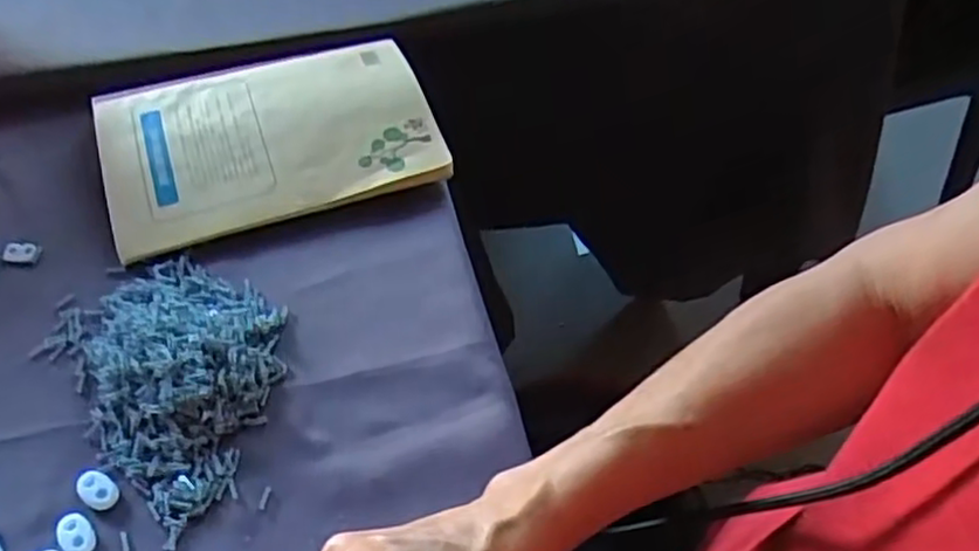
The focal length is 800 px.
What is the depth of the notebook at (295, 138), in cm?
51.2
